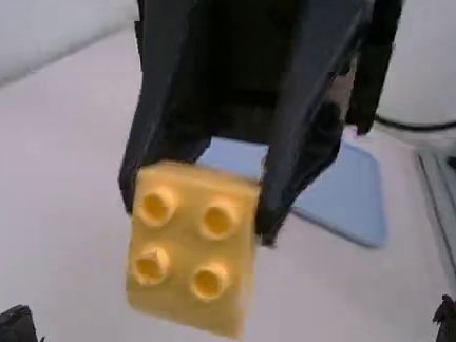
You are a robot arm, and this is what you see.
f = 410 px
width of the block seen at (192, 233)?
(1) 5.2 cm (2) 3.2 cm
(2)
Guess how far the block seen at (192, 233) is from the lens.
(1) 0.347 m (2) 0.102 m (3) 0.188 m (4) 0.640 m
(2)
